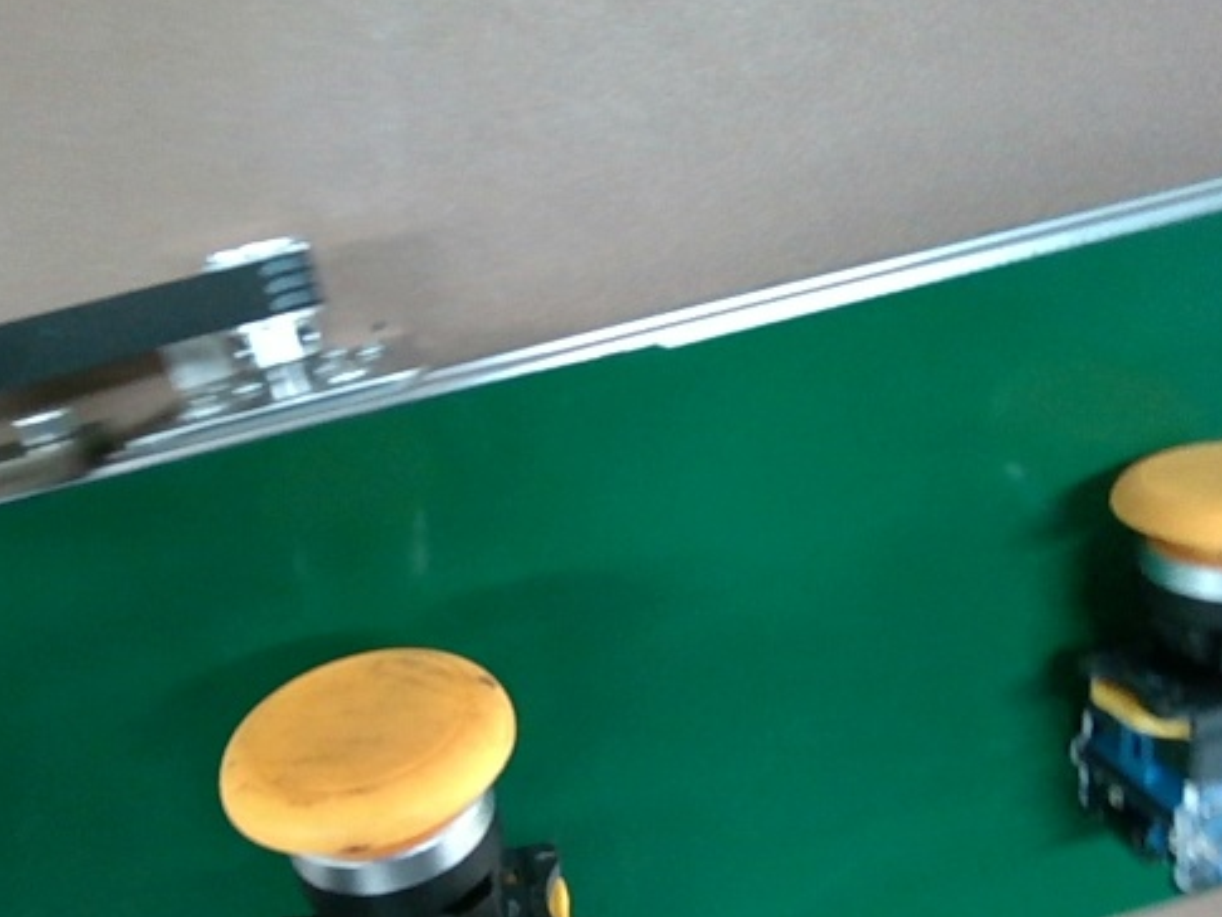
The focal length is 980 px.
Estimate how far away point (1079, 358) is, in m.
0.17
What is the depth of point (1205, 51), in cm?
22.2
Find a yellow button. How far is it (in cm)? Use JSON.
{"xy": [356, 759], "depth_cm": 12.9}
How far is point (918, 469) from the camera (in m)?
0.17
